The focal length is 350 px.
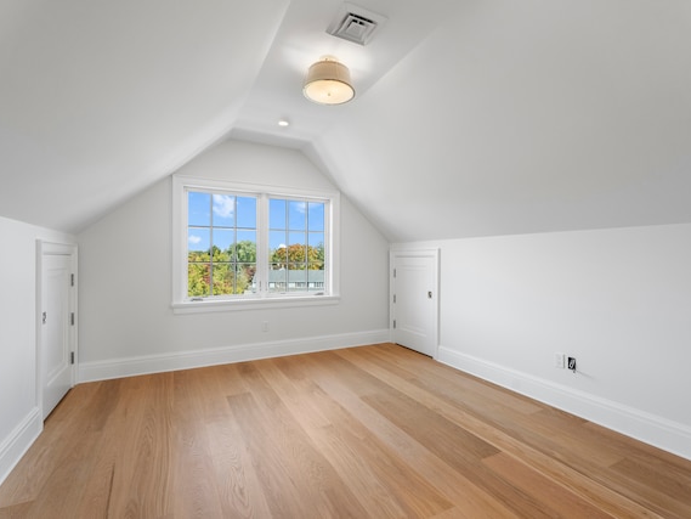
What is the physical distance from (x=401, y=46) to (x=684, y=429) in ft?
9.65

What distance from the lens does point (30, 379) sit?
2.26 meters

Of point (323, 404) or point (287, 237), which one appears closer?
point (323, 404)

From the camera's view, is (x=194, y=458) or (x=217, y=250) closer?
(x=194, y=458)

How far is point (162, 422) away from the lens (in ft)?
8.36

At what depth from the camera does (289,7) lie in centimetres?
189

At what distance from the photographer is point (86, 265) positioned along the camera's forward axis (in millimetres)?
3352

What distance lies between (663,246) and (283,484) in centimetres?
273

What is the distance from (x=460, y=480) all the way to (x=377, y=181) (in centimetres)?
280

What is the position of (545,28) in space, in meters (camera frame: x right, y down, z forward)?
(0.98, -1.12, 1.65)

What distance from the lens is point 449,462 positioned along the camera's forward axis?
2009 millimetres

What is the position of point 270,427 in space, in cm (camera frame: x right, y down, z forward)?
(-52, 118, 247)

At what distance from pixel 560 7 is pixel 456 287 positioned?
105 inches

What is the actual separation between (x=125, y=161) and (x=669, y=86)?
3.03m

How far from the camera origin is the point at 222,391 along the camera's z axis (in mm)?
3089

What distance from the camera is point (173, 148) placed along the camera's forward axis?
2.74 meters

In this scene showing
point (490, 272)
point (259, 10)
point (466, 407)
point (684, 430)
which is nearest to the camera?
point (259, 10)

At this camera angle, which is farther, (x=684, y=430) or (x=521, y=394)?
(x=521, y=394)

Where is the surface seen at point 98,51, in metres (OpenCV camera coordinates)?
(-0.82, -0.69, 1.18)

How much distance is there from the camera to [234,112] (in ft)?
9.96

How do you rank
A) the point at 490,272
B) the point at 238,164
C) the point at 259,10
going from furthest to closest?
the point at 238,164
the point at 490,272
the point at 259,10

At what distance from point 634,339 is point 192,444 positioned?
3022mm

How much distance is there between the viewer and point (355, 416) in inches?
103
